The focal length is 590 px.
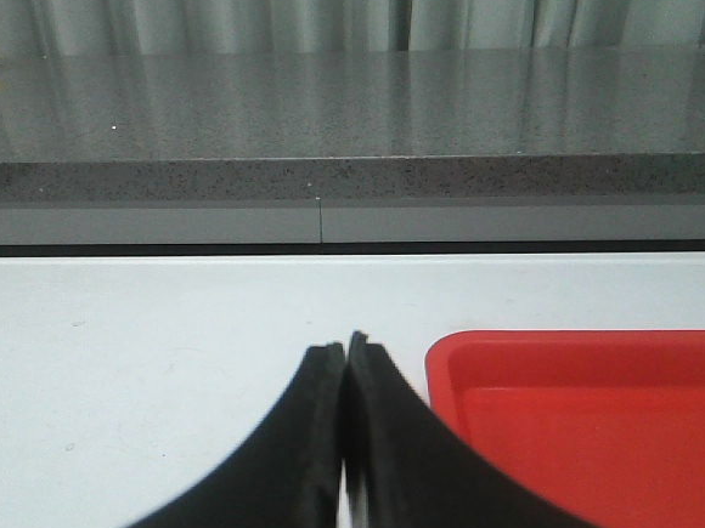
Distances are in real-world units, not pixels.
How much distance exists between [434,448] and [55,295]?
50.5 centimetres

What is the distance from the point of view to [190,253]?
1.909ft

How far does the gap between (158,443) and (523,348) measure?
231 mm

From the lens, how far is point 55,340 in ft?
1.485

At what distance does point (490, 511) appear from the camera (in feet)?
0.217

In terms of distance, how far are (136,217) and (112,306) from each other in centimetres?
10.6

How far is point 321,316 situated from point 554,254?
9.33 inches

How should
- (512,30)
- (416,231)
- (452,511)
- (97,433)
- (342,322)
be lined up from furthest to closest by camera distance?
(512,30), (416,231), (342,322), (97,433), (452,511)

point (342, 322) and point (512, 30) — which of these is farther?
point (512, 30)

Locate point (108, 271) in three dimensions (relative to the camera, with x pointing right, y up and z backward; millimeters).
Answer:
(-224, -7, -547)

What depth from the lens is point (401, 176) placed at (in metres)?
0.526

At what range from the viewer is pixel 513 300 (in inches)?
19.30

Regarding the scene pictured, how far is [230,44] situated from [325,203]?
638 mm

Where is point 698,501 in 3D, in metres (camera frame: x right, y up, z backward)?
(0.176, -0.121, -0.311)

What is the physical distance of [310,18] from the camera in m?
1.062

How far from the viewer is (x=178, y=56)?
1.070 m

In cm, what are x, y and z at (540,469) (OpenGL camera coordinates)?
(10.2, -11.2, -33.2)

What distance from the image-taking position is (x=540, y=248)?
1.883 ft

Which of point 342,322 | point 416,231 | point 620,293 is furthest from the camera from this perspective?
point 416,231

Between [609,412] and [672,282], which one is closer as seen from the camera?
[609,412]

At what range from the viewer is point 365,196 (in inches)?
21.12

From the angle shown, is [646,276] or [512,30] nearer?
[646,276]
